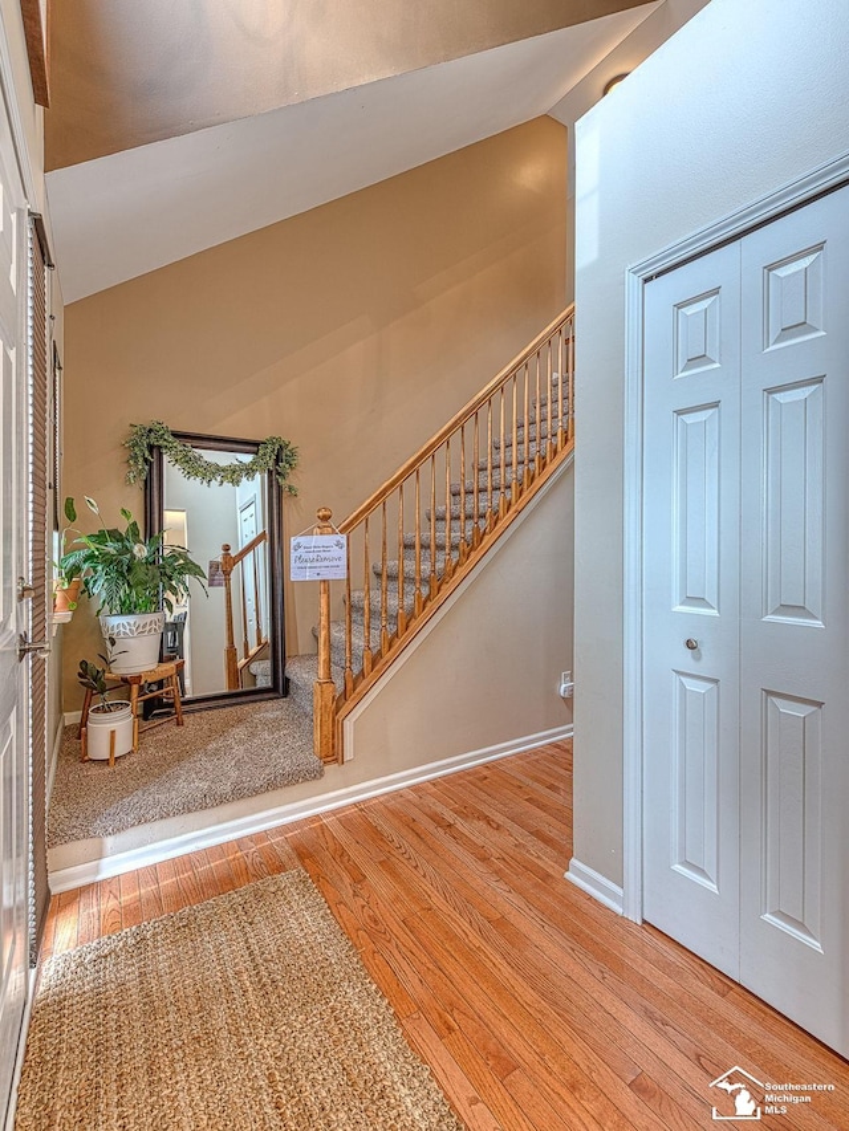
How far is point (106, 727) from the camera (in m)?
2.404
